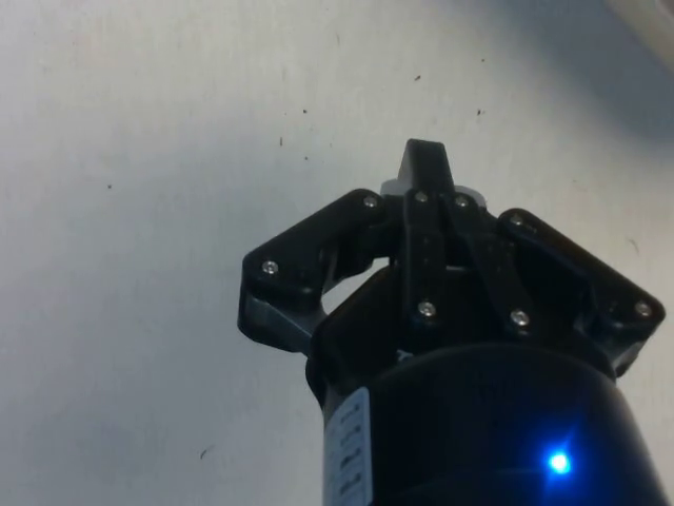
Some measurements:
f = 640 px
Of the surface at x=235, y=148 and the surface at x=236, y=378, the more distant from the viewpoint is the surface at x=236, y=378.
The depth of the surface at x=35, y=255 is 0.438 m.
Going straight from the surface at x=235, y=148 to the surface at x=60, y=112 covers 0.109 m.
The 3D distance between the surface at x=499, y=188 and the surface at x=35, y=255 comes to 0.316 m.
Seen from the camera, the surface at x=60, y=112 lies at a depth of 0.403 m.
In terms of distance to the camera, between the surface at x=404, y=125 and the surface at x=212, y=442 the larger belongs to the surface at x=212, y=442.
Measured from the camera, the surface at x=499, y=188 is 0.427 m away.
